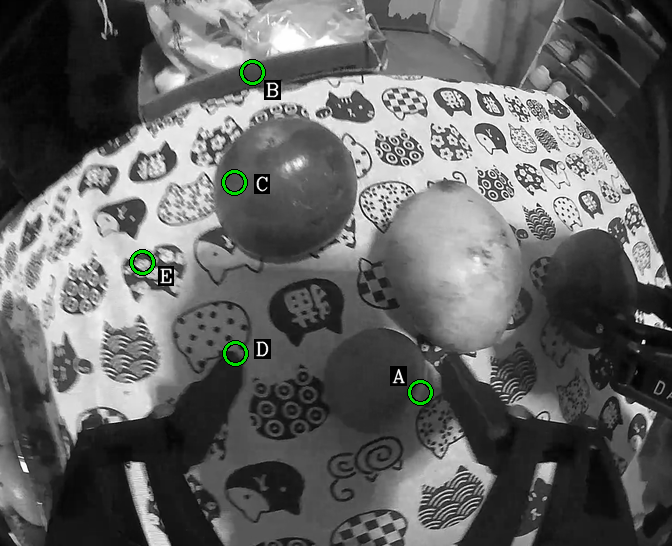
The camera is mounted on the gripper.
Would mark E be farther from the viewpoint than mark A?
Yes.

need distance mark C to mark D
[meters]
About 0.082 m.

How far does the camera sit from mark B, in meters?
About 0.263 m.

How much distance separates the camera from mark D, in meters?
About 0.130 m.

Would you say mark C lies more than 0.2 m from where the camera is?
No.

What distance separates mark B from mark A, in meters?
About 0.362 m.

